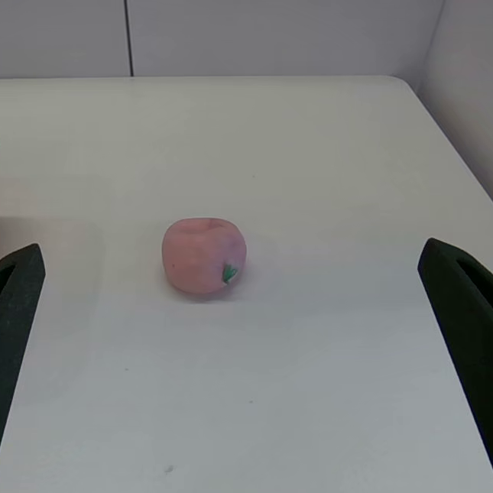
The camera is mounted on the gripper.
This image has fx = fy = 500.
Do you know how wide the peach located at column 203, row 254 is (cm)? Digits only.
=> 6.3
